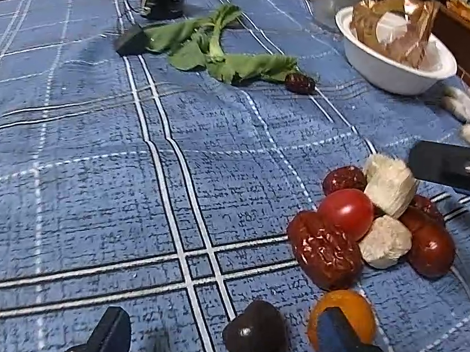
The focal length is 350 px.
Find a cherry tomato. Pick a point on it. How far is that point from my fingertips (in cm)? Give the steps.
Where the fingertips would meet: at (223, 311), depth ~ 13.1 cm
Cherry tomato: at (345, 207), depth ~ 17.2 cm
Ahead = object depth - fingertip depth = 17.2 - 13.1 = 4.1 cm
Right of the fingertips ~ 6.3 cm
Down from the fingertips ~ -4.2 cm
Straight-line distance = sqrt(ahead**2 + right**2 + down**2) = sqrt(4.1**2 + 6.3**2 + (-4.2)**2) = 8.6 cm
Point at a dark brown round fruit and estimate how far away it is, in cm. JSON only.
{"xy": [349, 176], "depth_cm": 19.9}
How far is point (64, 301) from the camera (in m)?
0.14
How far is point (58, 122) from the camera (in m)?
0.22
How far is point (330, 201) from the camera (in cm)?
17.7
